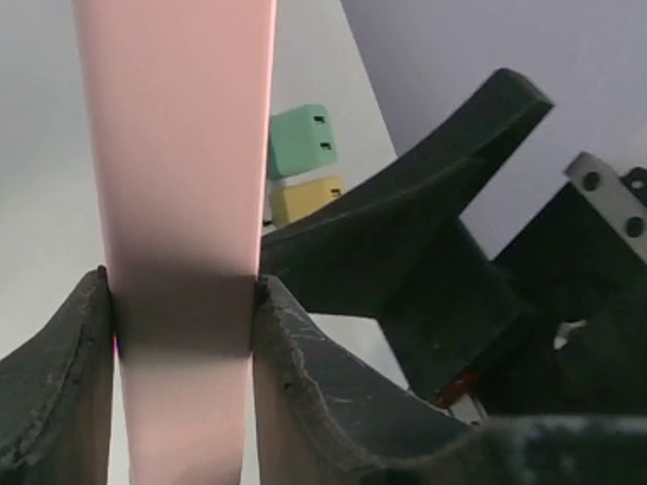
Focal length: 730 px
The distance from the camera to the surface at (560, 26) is 69.4 centimeters.
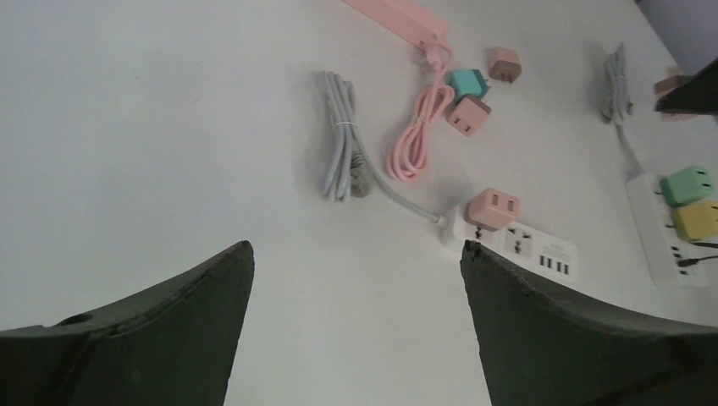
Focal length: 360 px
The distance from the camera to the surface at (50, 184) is 35.0 centimeters.
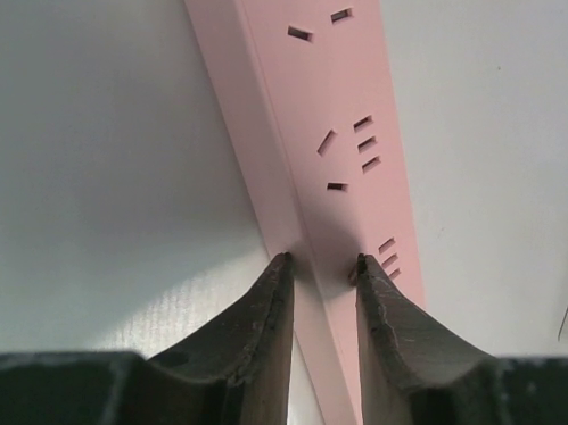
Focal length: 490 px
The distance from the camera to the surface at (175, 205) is 13.9 centimeters.
